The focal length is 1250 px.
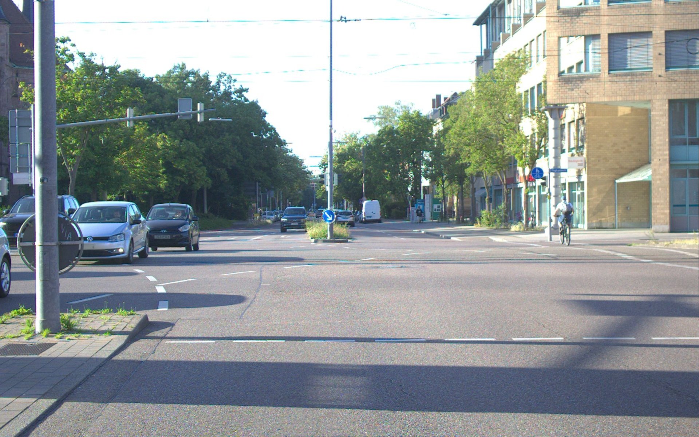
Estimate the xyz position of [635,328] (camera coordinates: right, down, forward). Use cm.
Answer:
(318, 125, 1374)

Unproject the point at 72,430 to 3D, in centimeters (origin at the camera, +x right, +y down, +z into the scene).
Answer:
(-177, 139, 807)

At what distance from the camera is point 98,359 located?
11.3m

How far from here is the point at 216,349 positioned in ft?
39.6

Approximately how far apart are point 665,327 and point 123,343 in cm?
592

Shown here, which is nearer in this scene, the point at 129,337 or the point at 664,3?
the point at 129,337

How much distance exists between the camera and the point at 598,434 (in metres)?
7.86

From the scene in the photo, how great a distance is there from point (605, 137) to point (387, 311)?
6183cm

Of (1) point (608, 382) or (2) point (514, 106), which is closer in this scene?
(1) point (608, 382)

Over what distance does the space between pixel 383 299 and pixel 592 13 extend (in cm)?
5074

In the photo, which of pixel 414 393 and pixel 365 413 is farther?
pixel 414 393

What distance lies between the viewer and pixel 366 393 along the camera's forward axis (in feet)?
30.9

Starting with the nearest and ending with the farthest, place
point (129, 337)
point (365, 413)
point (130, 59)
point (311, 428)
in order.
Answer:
point (311, 428) → point (365, 413) → point (129, 337) → point (130, 59)

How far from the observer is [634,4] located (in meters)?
64.4

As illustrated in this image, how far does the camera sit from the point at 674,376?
10.4 m

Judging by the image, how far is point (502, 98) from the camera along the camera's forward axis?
75.8 metres

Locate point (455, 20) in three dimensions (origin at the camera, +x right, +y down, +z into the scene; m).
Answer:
(2.49, -4.42, 28.69)

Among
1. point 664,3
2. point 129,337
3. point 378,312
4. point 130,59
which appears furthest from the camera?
point 130,59

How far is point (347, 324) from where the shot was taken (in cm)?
1425

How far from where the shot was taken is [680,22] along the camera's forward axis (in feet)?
209

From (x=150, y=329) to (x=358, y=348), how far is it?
107 inches

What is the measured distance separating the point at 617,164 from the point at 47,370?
6752cm

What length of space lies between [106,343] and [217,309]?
13.0 feet
